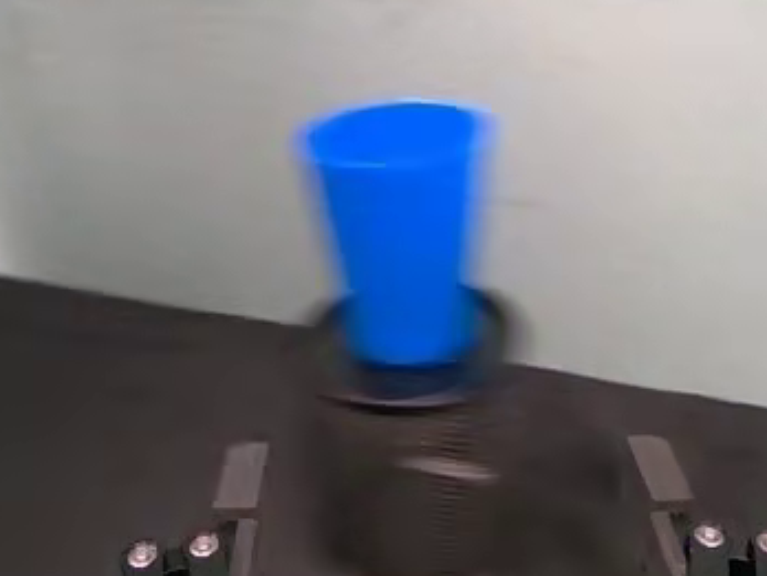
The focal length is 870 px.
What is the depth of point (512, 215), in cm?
75.4
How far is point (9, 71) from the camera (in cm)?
91.1
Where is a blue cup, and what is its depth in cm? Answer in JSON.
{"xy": [397, 166], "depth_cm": 26.8}
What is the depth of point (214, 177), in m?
0.864
